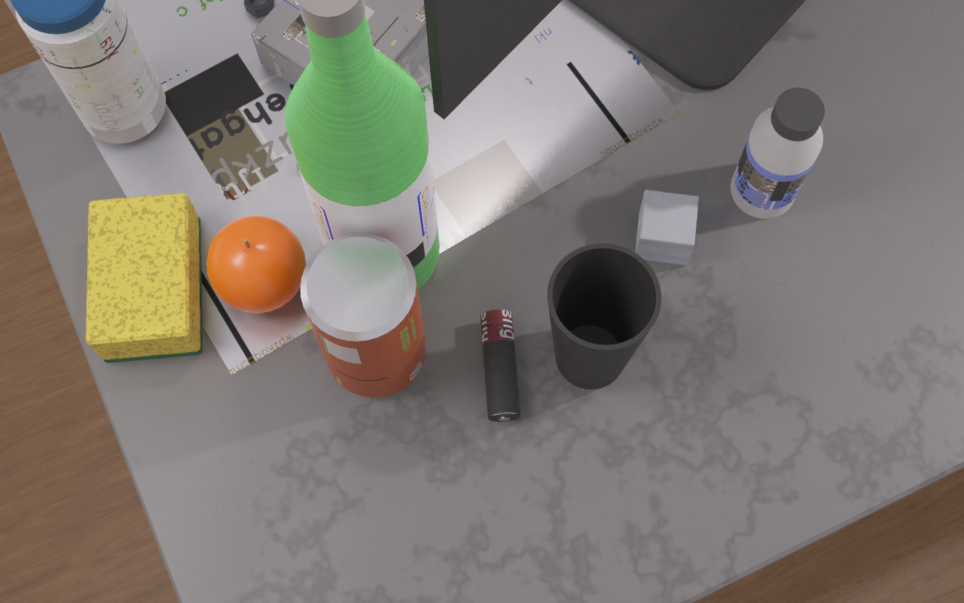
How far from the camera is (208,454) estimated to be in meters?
0.799

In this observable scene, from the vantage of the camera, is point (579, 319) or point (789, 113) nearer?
point (789, 113)

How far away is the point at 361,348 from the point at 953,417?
385 mm

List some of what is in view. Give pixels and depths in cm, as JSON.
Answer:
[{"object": "battery", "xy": [500, 365], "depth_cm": 79.6}]

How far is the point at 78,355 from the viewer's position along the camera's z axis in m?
1.700

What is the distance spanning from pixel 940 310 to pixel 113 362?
54.7cm

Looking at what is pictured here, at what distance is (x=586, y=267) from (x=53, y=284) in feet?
3.908

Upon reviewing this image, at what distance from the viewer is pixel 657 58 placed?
2.912ft

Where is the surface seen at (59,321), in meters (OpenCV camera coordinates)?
(-0.581, 0.027, 1.718)

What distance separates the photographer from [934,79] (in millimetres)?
890

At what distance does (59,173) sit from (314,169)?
29.0cm

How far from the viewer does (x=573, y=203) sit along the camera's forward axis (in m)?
0.858

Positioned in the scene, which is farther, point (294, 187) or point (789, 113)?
point (294, 187)

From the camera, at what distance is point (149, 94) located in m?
0.846

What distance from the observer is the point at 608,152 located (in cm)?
87.1

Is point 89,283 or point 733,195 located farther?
point 733,195

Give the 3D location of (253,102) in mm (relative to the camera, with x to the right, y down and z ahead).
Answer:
(-163, -142, 887)

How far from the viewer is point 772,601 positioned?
1.577 meters
